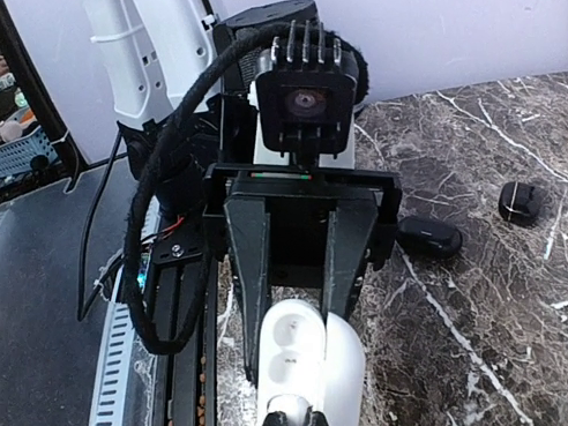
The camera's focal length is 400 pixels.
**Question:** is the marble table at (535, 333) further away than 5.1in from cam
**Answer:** Yes.

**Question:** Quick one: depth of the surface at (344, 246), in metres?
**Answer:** Approximately 0.167m.

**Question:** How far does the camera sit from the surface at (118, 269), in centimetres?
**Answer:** Approximately 44.5cm.

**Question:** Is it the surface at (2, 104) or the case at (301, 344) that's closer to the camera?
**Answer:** The case at (301, 344).

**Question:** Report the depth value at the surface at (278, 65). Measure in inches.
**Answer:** Approximately 4.8in.

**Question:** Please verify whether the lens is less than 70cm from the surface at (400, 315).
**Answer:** Yes.

